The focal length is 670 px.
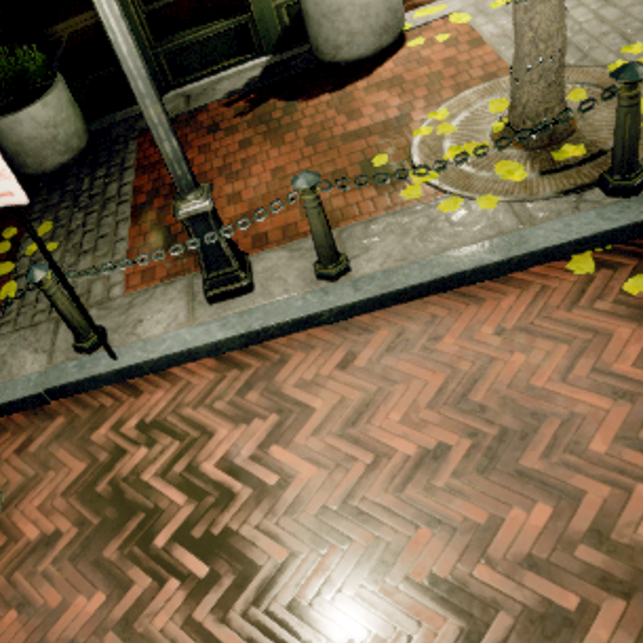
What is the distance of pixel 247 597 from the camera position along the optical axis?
3.62m

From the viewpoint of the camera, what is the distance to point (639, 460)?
377 centimetres

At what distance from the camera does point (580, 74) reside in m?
6.15

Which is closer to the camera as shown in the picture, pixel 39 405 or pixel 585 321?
pixel 585 321

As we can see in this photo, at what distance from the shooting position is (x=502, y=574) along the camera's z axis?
348 centimetres

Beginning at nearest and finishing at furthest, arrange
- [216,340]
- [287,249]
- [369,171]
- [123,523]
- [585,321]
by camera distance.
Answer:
[123,523]
[585,321]
[216,340]
[287,249]
[369,171]

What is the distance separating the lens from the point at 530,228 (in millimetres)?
4954

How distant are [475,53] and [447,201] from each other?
7.73 feet

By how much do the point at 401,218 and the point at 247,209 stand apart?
1435 millimetres

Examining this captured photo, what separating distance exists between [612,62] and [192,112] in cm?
418

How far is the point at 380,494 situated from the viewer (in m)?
3.91

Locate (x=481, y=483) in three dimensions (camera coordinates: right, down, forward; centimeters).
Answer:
(82, 87, 384)

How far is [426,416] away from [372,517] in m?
0.73

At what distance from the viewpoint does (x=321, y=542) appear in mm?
3770

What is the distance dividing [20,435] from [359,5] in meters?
5.22

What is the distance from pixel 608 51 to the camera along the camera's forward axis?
6.32 m

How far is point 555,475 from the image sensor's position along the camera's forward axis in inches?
150

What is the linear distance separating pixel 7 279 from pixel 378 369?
12.9 feet

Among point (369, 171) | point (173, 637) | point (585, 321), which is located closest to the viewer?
point (173, 637)

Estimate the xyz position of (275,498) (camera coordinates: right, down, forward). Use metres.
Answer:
(-0.30, 1.06, 4.02)

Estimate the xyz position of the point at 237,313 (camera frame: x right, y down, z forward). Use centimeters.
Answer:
(-66, -6, 504)

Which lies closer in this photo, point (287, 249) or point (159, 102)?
point (159, 102)
